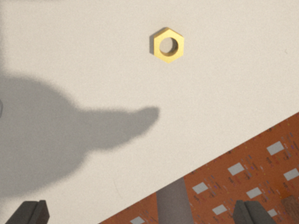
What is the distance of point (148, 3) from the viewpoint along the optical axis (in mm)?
158

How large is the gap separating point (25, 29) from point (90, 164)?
4.72 inches

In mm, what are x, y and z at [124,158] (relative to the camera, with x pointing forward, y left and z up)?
(216, 22, -41)

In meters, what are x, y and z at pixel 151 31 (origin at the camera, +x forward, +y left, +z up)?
(0.166, -0.001, 0.054)

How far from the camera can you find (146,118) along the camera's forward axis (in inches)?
7.78

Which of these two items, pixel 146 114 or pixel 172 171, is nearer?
pixel 146 114

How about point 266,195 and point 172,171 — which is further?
point 266,195

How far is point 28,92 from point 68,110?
0.102ft

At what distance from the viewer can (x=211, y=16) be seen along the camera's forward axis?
0.536 feet

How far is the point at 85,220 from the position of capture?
0.251 metres

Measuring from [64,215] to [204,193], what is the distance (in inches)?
52.12

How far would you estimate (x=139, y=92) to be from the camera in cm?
18.7

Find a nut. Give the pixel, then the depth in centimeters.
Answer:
[172,54], 16.7 centimeters

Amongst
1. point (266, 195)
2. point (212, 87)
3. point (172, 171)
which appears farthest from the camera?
point (266, 195)

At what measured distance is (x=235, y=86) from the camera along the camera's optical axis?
0.615 ft

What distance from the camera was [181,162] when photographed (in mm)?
220

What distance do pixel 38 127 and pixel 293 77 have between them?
20.2 cm

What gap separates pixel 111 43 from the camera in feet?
0.553
